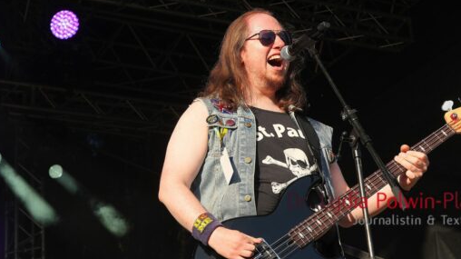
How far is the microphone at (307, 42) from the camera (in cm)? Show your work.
Edge pixels: (281, 57), (329, 22)
Actual size across the view ≈ 18.8 cm
Size in pixels = sqrt((329 - 281)^2 + (57 - 22)^2) = 59 px
Focal length ≈ 1240 px
Depth = focal length * actual size / size in pixels = 1240 * 18.8 / 59 = 395.1 cm
